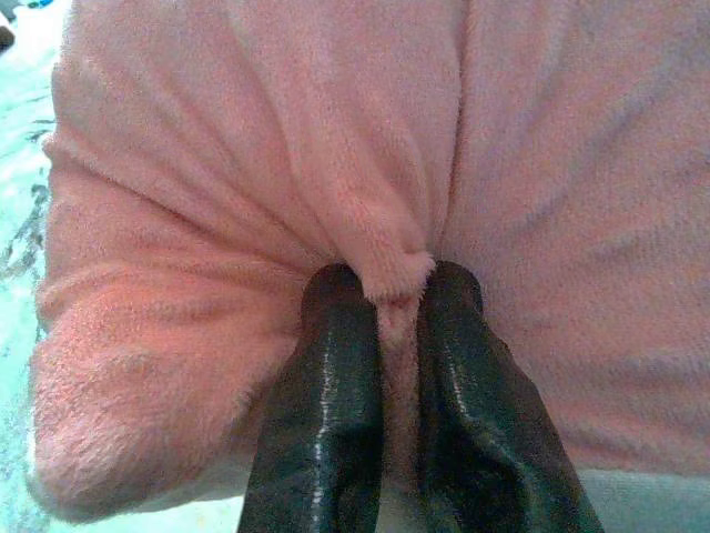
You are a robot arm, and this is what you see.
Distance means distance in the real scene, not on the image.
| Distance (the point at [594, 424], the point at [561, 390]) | 8mm |
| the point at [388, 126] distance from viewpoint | 80mm |
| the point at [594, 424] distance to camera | 82mm |
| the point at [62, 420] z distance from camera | 63mm |
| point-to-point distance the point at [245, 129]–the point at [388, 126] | 31mm |
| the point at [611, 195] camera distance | 86mm |
